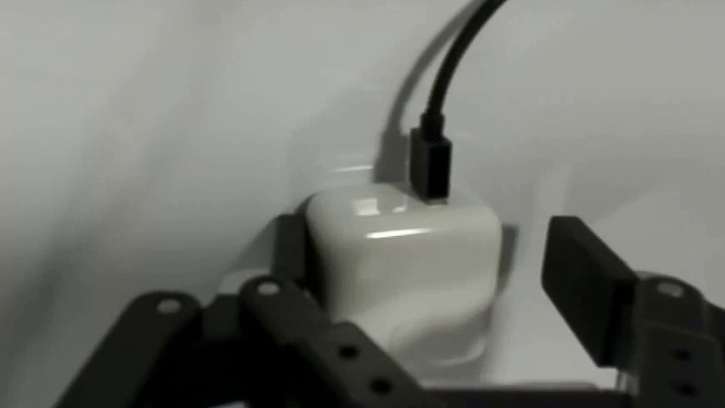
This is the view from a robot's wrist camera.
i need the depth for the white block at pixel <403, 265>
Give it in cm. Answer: 13.6 cm
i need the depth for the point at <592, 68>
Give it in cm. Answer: 17.2 cm
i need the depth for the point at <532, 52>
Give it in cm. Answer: 16.5 cm
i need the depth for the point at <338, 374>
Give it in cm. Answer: 9.0 cm
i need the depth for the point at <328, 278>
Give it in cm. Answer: 13.7 cm
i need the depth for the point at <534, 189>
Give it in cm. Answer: 18.3 cm
